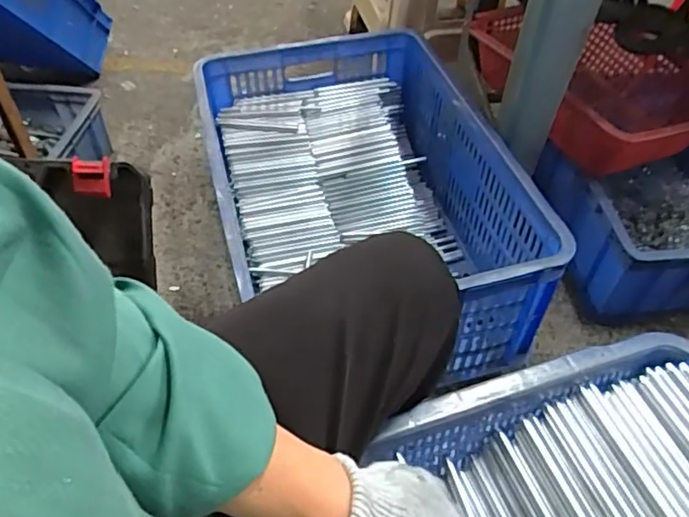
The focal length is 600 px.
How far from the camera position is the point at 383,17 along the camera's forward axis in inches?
54.83

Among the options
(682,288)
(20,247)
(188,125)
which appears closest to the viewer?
(20,247)

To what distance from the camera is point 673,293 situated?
956 millimetres

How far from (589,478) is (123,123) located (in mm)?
1235

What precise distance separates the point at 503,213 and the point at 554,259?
196 mm

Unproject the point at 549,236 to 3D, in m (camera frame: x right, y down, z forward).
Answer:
(0.271, -0.029, 0.791)

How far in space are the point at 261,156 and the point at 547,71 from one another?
0.497 meters

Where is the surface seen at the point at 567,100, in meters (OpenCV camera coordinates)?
(0.340, -0.240, 0.912)

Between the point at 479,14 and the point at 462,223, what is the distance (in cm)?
39.5

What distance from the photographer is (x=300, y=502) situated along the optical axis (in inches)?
12.83

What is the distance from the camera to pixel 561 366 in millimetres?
502

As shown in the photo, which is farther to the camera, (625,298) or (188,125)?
(188,125)

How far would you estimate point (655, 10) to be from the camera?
983 millimetres

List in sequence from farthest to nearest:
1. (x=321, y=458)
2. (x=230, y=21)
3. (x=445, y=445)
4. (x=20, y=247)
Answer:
1. (x=230, y=21)
2. (x=445, y=445)
3. (x=321, y=458)
4. (x=20, y=247)

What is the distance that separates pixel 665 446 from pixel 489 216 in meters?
0.535

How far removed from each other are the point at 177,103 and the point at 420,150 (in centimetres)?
59.6

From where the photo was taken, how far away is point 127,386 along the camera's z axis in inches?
11.26

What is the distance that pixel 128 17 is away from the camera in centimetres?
173.0

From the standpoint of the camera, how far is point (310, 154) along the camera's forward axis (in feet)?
3.556

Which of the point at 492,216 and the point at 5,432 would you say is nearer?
the point at 5,432

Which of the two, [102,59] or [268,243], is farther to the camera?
[102,59]

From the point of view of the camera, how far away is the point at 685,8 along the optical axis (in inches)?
38.90

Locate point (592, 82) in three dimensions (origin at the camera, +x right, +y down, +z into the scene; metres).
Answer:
(0.489, -0.347, 1.182)
